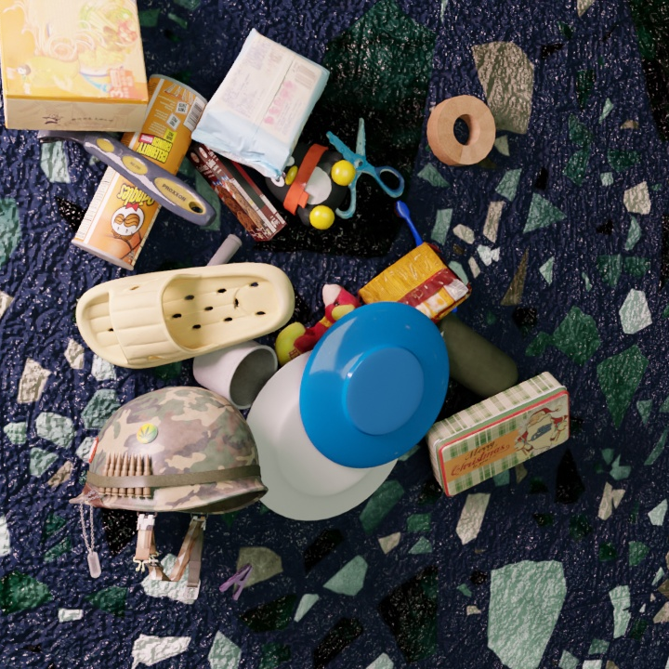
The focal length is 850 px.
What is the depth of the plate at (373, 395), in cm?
109.0
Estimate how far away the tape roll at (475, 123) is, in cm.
117.9
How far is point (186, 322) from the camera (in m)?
0.939
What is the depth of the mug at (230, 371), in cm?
105.8
